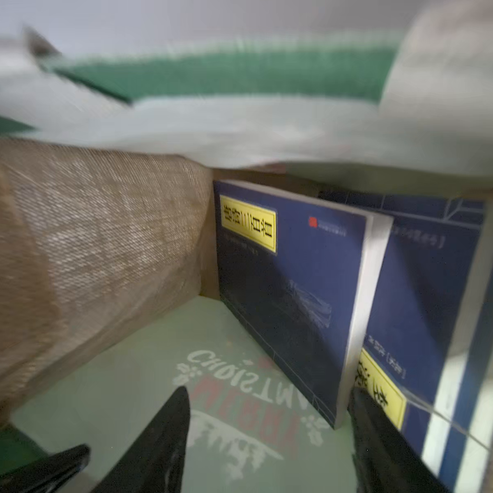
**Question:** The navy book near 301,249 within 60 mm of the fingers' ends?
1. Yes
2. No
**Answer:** 2. No

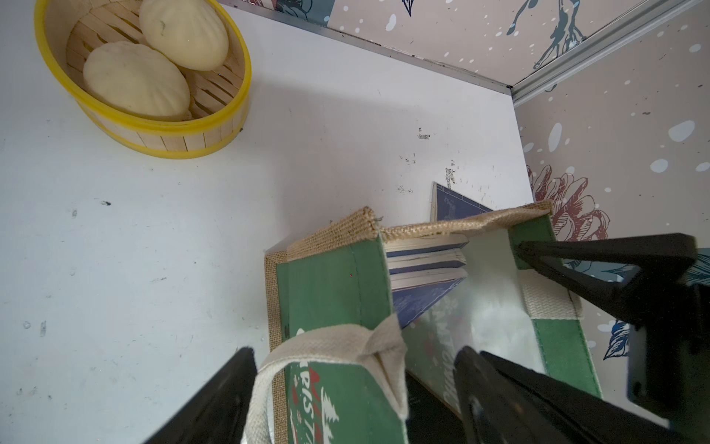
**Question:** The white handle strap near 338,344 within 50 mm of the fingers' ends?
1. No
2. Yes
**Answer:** 2. Yes

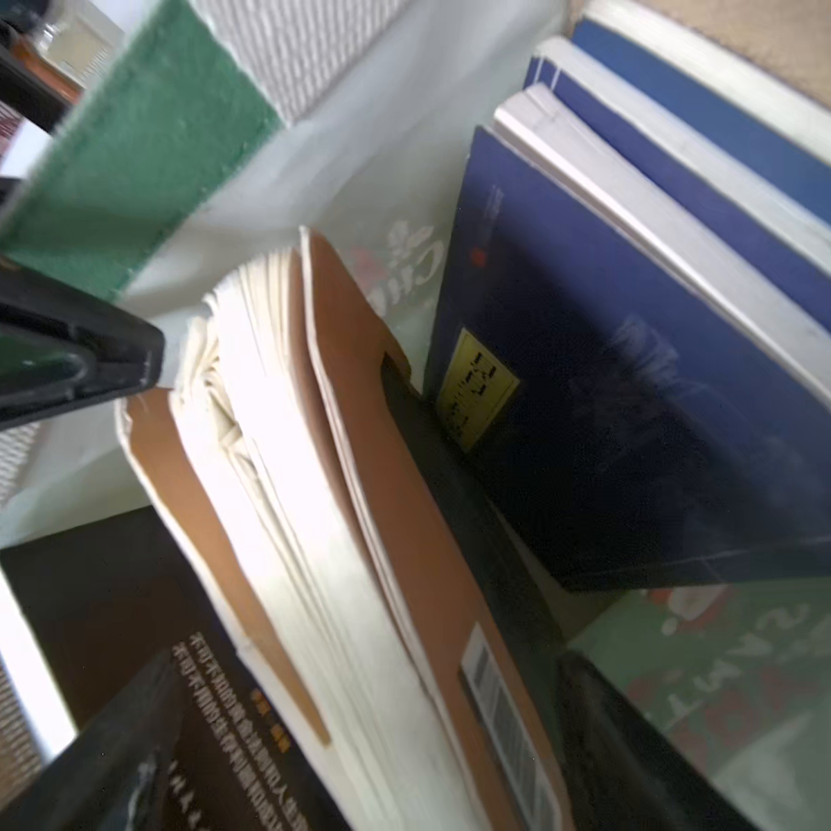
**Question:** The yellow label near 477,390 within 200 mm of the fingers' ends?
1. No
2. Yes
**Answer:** 2. Yes

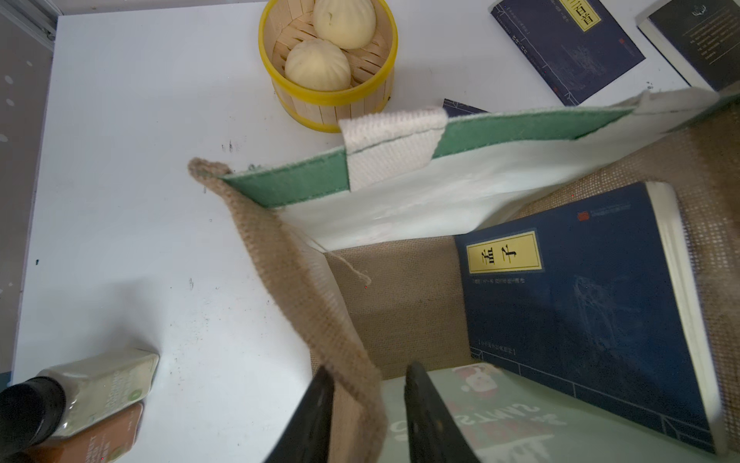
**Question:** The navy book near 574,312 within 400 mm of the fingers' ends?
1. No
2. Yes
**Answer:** 2. Yes

